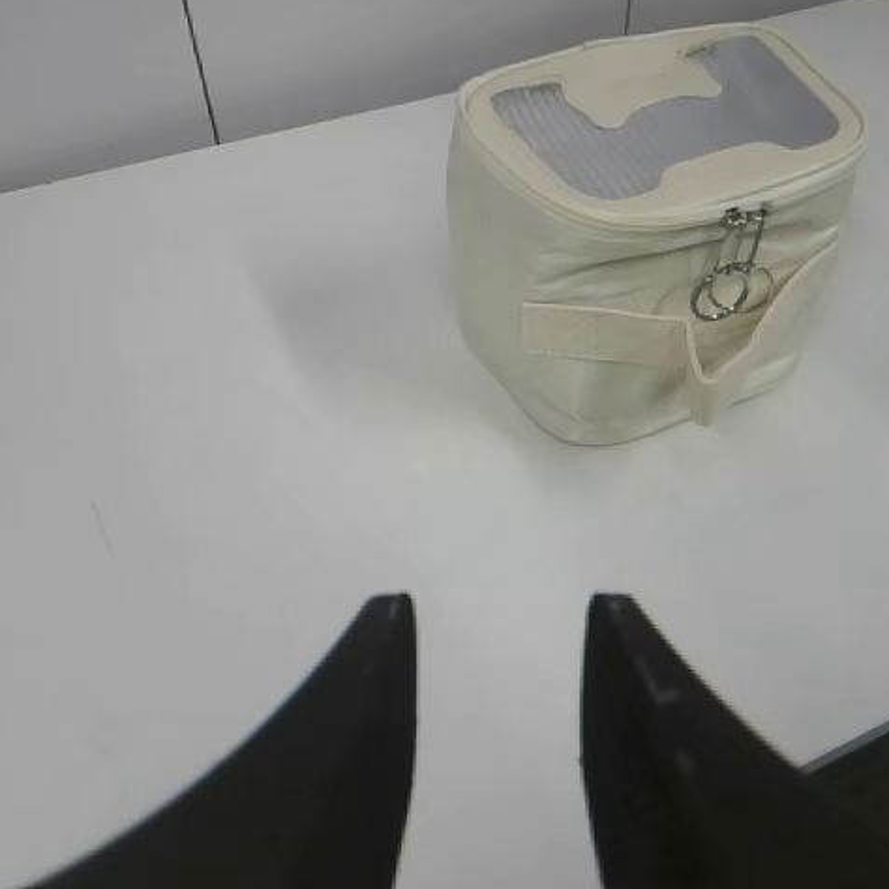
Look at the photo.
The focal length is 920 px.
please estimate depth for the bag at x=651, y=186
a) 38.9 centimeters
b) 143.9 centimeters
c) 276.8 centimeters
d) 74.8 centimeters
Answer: a)
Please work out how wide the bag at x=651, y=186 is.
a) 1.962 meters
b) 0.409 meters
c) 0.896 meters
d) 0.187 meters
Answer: d)
